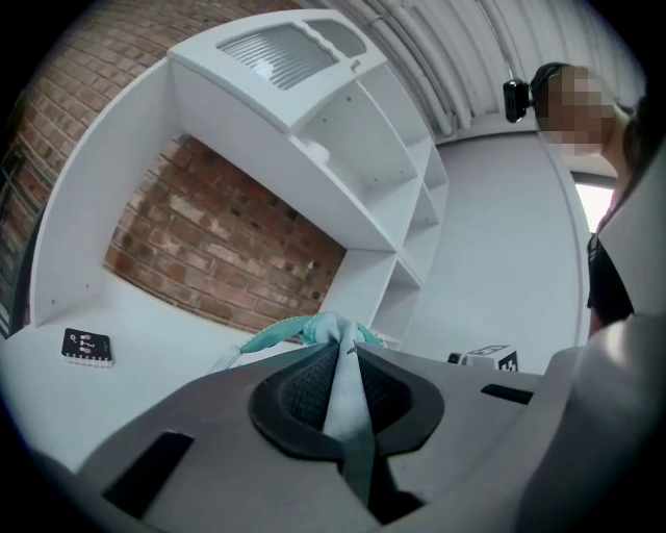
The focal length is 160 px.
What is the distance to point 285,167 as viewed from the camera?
30.1 cm

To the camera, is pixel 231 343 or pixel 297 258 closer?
pixel 231 343

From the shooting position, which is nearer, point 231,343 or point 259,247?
point 231,343

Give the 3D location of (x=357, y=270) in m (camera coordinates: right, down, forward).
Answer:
(0.067, 0.015, 0.543)

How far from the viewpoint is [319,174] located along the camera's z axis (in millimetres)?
283

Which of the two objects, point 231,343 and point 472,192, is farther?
point 472,192

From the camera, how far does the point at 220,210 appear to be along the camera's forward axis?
0.407 metres

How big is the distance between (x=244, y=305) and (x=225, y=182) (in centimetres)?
41.2

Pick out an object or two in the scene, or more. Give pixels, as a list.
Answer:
- fabric [341, 387]

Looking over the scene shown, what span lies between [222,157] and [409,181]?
2.160 feet

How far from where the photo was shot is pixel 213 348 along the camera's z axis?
0.361 m

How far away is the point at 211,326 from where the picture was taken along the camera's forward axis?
0.361 meters

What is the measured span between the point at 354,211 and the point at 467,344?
0.755m

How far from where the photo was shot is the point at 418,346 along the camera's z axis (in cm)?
69.2

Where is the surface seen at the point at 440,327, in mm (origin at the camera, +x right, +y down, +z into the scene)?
(502, 303, 667)

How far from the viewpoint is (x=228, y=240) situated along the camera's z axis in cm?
43.8

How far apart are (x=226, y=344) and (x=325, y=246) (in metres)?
0.512

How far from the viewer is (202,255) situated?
39.3cm
